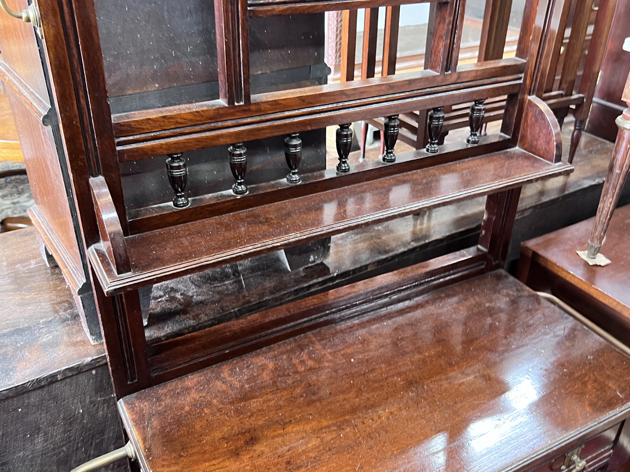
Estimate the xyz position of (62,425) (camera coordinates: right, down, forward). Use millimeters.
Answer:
(-522, 392, 1113)

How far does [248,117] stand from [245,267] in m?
0.53

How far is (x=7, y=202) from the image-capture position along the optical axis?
2.40m

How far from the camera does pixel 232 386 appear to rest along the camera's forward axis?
106 cm

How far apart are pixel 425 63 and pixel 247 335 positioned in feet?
2.74

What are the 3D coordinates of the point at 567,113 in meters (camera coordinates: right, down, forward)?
(0.95, -0.46, 2.01)

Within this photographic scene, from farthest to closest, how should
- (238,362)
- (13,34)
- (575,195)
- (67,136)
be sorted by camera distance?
(575,195), (238,362), (13,34), (67,136)

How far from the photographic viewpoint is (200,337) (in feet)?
3.58

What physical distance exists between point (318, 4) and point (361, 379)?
698mm

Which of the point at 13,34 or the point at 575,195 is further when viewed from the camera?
the point at 575,195

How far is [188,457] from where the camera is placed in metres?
0.91

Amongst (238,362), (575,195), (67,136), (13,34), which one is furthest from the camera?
(575,195)

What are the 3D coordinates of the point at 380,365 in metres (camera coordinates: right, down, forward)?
(0.13, 0.27, 1.11)

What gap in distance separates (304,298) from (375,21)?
34.0 inches

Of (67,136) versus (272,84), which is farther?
(272,84)

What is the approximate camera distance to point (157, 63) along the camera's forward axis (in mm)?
873

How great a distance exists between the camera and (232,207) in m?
0.99

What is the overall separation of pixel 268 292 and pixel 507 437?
0.59 metres

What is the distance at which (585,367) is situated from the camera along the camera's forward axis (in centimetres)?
112

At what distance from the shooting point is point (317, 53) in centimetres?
103

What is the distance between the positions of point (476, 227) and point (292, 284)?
2.01 ft

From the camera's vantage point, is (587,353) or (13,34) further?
(587,353)

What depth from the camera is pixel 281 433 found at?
0.96m
